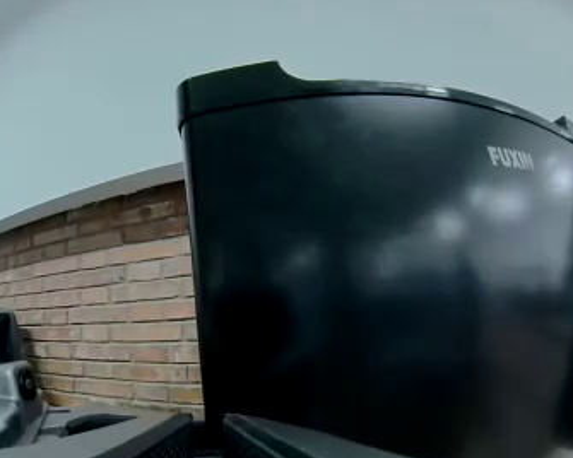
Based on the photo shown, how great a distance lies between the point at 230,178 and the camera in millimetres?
131

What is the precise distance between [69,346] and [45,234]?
1.366 feet

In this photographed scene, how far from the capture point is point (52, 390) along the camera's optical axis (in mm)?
513

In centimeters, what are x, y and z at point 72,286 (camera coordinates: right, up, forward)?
(-66.5, -15.5, 61.9)

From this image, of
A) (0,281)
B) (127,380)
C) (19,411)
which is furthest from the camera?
(0,281)

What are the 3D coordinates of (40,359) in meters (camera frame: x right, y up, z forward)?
(-0.822, -0.418, 0.540)

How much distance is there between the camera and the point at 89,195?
23.76 inches

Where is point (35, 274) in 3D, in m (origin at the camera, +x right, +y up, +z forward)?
(-0.868, -0.117, 0.625)

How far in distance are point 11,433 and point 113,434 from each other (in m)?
0.06

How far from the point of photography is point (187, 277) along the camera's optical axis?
640 mm

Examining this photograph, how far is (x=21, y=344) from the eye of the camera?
0.49 metres

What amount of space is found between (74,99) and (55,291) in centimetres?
64.9

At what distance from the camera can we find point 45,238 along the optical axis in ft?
2.17

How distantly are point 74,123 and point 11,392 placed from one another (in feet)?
2.81

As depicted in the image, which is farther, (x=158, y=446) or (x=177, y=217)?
(x=177, y=217)

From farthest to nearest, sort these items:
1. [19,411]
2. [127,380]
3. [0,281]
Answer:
[0,281], [127,380], [19,411]

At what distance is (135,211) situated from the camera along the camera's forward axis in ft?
2.26

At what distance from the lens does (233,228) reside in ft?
0.41

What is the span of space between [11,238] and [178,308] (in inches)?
31.83

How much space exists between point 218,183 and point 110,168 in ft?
2.05

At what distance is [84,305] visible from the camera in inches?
23.79
